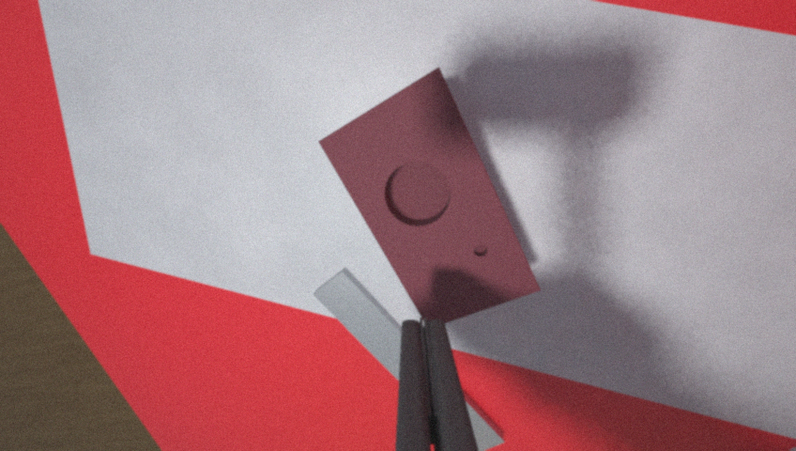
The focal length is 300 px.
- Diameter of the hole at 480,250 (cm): 0.6 cm
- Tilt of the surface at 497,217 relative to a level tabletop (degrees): 0 deg
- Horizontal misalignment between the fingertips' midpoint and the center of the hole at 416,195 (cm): 4.2 cm
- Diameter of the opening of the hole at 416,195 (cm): 3.1 cm
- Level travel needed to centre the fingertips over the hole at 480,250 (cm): 2.9 cm
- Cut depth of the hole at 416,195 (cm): 1.0 cm
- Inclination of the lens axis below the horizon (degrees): 69 deg
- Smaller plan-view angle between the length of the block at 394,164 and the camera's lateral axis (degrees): 61 deg
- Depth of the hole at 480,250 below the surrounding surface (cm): 0.5 cm
